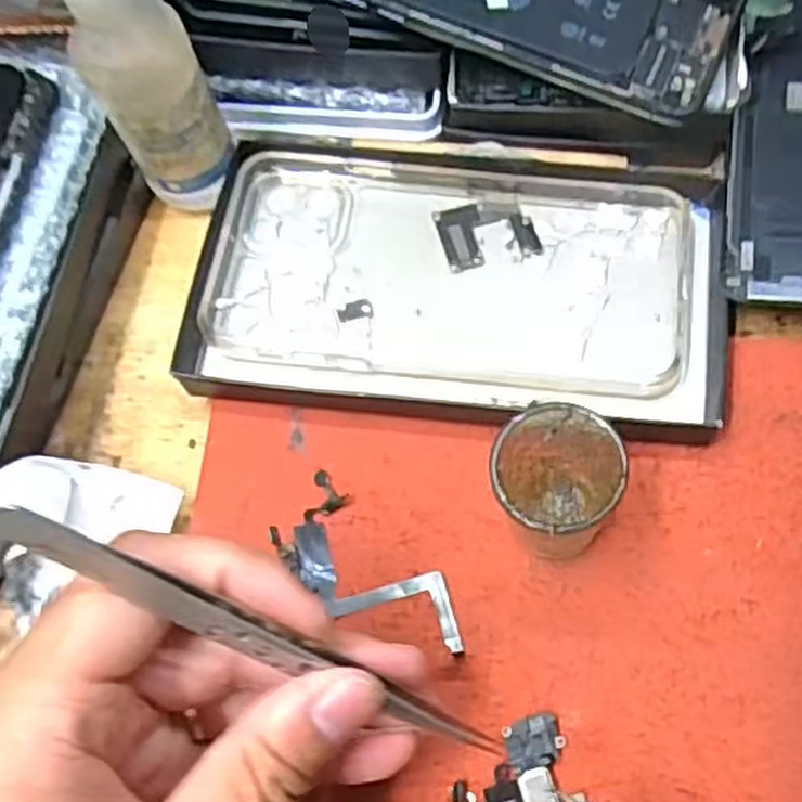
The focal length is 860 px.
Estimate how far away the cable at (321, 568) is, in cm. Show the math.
Endpoints: (302, 515), (463, 655)
Physical span ≈ 6.7 cm
Span in the image = √((463 - 302)² + (655 - 515)²) = 213 px
Depth = focal length · physical span / span in the image = 860 · 6.7 / 213 = 27.1 cm
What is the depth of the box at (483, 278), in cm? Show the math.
Endpoints: (198, 264), (728, 317)
Physical span ≈ 18.2 cm
Span in the image = √((728 - 198)² + (317 - 264)²) = 533 px
Depth = focal length · physical span / span in the image = 860 · 18.2 / 533 = 29.4 cm
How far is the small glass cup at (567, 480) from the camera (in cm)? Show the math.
Endpoints: (558, 402), (558, 559)
Physical span ≈ 4.6 cm
Span in the image = 559 - 402 = 157 px
Depth = focal length · physical span / span in the image = 860 · 4.6 / 157 = 25.2 cm
